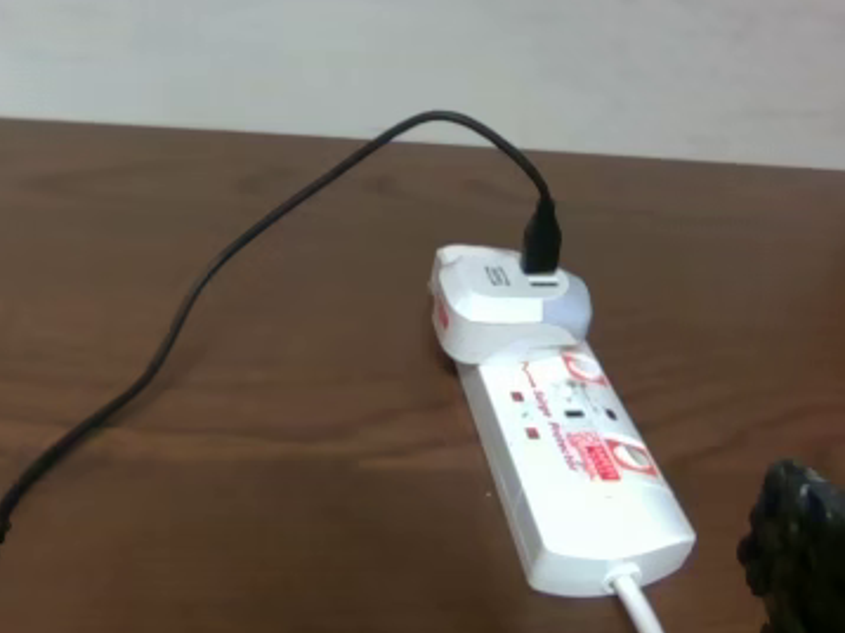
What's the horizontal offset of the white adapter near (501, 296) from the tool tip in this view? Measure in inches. right by 2.6
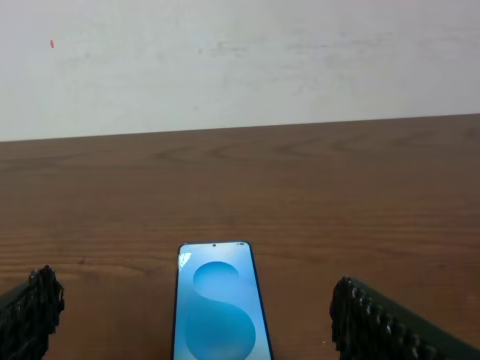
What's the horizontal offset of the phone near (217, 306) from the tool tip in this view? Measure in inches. right by 0.8
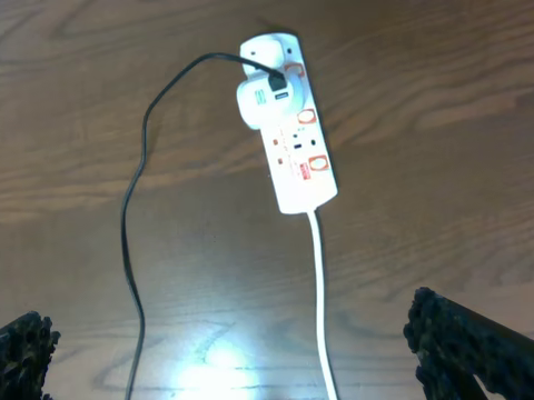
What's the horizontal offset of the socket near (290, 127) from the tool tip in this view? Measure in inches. right by 3.2
